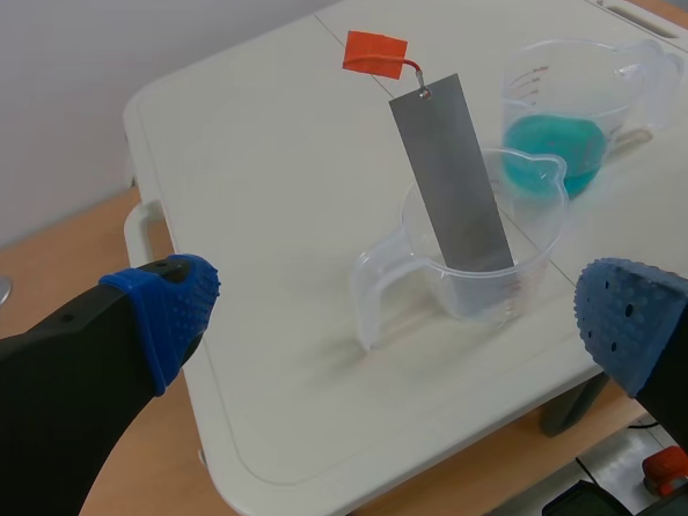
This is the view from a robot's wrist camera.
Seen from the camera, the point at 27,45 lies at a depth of 611 millimetres.
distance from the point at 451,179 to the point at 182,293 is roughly 215 millimetres
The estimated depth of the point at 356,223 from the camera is 384 millimetres.
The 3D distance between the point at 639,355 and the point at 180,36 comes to 757 millimetres.
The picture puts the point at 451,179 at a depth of 281 millimetres.
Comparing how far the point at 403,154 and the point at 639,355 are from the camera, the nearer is the point at 639,355.
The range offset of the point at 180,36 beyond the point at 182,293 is 584 millimetres.
